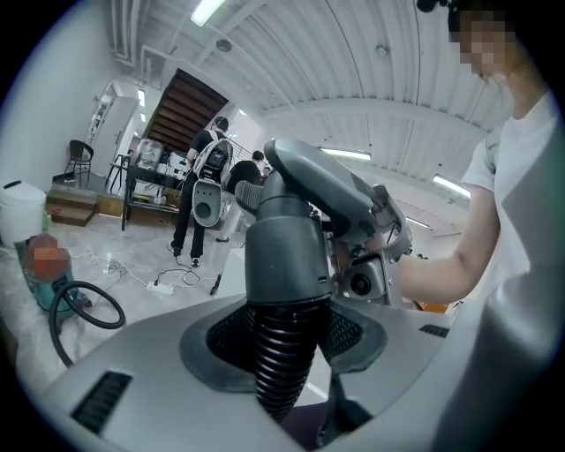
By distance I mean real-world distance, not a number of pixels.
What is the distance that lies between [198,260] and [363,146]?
3553 mm

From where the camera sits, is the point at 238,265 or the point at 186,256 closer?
the point at 238,265

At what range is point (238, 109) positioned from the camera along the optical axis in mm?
2221

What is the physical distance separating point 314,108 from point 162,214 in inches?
123.43

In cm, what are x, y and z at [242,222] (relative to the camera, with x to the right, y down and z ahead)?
(-104.9, -13.9, 347.8)

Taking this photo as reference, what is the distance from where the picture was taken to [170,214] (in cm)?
200.2

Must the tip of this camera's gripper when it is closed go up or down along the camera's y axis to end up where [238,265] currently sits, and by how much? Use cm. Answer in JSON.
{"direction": "down", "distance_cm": 20.8}

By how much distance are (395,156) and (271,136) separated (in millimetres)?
2794

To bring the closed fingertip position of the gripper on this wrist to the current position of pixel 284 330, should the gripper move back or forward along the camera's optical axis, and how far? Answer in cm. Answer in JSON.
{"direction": "back", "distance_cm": 3.7}

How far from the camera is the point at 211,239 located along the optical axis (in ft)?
7.533

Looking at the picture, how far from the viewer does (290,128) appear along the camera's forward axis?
279.0 centimetres

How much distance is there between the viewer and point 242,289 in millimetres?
866

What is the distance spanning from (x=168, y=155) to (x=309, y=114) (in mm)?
3433

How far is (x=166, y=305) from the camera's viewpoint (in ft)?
2.493

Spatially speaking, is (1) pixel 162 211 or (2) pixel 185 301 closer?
(2) pixel 185 301

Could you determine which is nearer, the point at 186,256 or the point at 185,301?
the point at 185,301

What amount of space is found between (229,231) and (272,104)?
294.7 centimetres

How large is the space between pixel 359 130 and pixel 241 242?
325.2cm

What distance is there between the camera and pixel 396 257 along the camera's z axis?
0.103 meters

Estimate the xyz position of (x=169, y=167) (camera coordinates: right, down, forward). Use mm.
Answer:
(-1834, -1001, 1705)

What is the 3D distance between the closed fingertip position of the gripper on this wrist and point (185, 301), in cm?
126.5

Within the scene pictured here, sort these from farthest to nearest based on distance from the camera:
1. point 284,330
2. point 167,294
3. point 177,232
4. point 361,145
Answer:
1. point 361,145
2. point 177,232
3. point 167,294
4. point 284,330

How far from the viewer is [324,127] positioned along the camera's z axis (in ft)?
7.581

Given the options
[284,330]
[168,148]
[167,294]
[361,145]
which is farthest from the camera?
[168,148]

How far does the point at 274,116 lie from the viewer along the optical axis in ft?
7.453

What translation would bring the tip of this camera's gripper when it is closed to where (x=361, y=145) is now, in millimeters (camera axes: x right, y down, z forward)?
(1660, -1793, 2185)

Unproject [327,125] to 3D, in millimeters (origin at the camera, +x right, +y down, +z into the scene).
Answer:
(924, -2052, 2216)
